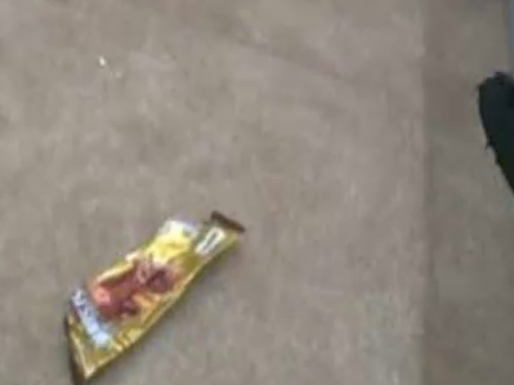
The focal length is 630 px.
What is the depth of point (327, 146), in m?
0.785
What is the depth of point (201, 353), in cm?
57.6
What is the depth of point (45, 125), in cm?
74.7
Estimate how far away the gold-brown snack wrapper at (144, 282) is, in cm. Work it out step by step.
True size ≈ 19.2 cm
Endpoints: (69, 351), (219, 214)
Size in the image = sqrt((219 - 69)^2 + (351 - 214)^2) = 203 px
Depth = focal length * true size / size in the image = 630 * 19.2 / 203 = 59.6 cm
